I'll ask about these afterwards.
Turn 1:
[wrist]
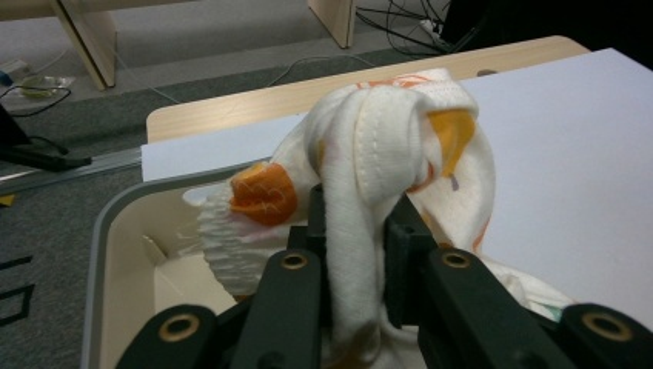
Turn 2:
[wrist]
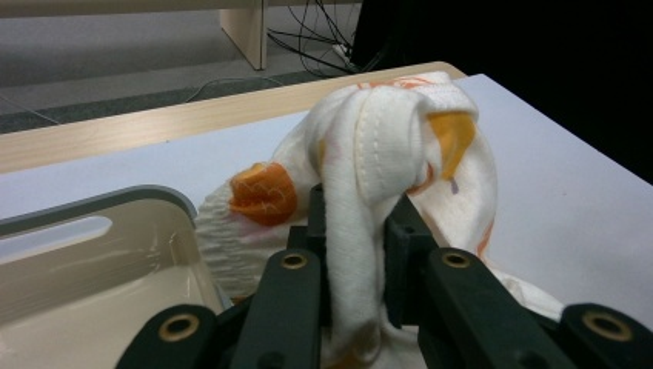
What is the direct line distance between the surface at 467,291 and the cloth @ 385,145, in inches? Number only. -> 1.5
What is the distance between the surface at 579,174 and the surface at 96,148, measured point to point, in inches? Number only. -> 26.0
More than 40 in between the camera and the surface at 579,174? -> no
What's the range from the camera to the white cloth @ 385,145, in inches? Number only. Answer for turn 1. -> 3.2
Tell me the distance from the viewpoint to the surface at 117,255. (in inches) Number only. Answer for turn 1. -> 9.5
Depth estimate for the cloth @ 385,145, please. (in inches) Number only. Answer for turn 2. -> 3.3
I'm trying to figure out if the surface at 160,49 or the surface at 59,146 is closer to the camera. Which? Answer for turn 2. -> surface at 59,146
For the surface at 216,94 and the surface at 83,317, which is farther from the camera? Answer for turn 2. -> surface at 216,94
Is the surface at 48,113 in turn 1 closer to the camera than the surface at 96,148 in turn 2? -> no
